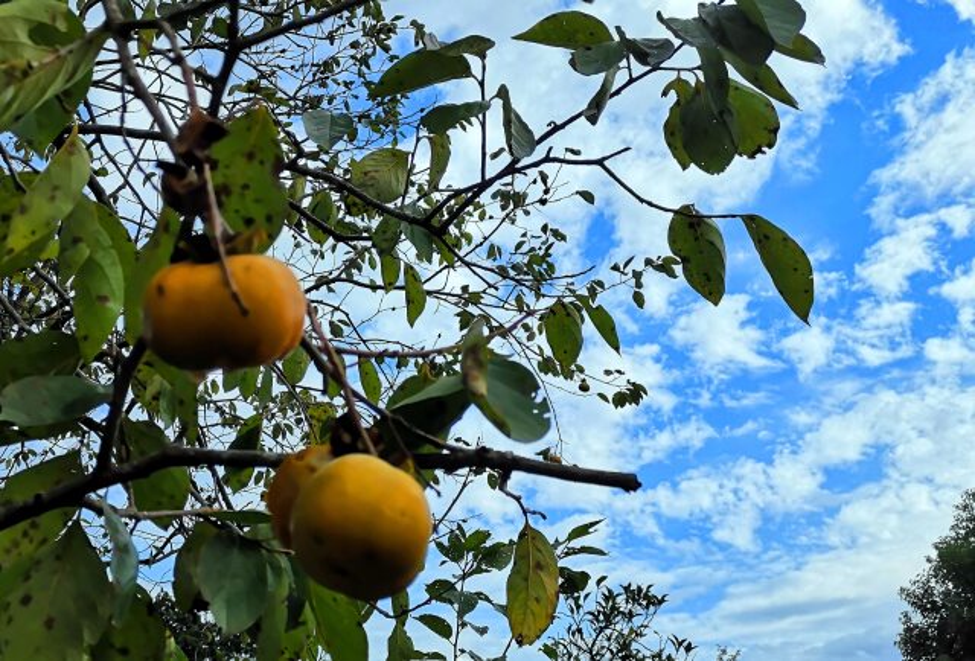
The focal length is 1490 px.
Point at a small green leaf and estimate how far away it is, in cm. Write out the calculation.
Pixel: (250, 175)
Edges: (246, 113), (259, 247)
Apparent size = √((259 − 246)² + (247 − 113)²) = 135 px
True size ≈ 6.4 cm
Depth = focal length × true size ÷ apparent size = 1490 × 6.4 ÷ 135 = 70.6 cm
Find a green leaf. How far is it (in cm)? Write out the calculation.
Pixel: (95, 279)
Edges: (87, 200), (99, 351)
Apparent size = √((99 − 87)² + (351 − 200)²) = 151 px
True size ≈ 8.8 cm
Depth = focal length × true size ÷ apparent size = 1490 × 8.8 ÷ 151 = 86.8 cm
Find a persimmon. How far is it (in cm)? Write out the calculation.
Pixel: (218, 317)
Edges: (145, 320), (305, 305)
Apparent size = √((305 − 145)² + (320 − 305)²) = 161 px
True size ≈ 6.7 cm
Depth = focal length × true size ÷ apparent size = 1490 × 6.7 ÷ 161 = 62.0 cm
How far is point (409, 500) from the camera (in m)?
0.627
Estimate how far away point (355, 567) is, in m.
0.621
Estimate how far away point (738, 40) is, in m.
0.911
